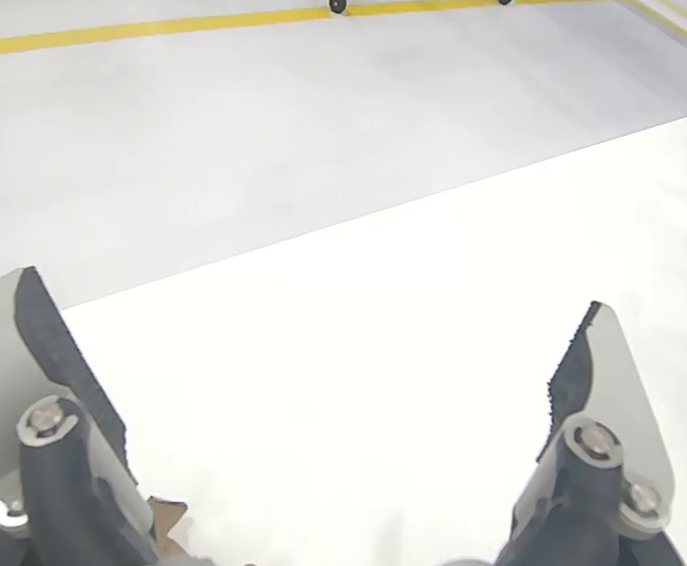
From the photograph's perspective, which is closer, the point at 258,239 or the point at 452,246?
the point at 452,246

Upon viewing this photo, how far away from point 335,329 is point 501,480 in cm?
14.5

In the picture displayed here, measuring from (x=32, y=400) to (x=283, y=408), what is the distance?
0.737 ft

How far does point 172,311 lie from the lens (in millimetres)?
323

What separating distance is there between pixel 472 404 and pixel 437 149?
1.278 meters

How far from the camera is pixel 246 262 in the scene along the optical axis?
14.24 inches

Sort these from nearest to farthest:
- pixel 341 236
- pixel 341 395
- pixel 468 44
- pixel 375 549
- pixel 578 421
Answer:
pixel 578 421, pixel 375 549, pixel 341 395, pixel 341 236, pixel 468 44

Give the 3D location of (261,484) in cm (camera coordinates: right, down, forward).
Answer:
(-4.6, 11.3, 27.0)

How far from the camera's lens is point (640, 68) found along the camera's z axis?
225.7 centimetres

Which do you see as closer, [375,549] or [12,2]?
[375,549]

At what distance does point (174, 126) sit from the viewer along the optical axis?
1.309 metres

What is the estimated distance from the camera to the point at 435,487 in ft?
0.960

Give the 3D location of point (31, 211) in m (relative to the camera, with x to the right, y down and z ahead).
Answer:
(-0.687, -0.158, 1.036)

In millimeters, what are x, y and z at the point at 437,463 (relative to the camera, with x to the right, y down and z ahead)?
(59, 112, 302)

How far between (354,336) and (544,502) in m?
0.269

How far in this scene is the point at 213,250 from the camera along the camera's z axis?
108.6cm

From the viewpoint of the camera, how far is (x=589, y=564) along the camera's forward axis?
0.067 metres

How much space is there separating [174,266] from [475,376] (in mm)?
832

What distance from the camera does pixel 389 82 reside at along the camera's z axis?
1681 millimetres

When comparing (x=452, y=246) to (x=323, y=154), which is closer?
(x=452, y=246)

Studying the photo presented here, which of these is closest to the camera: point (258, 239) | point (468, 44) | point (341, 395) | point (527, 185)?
point (341, 395)

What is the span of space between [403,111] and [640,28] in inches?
75.49

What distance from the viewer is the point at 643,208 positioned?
0.518 metres
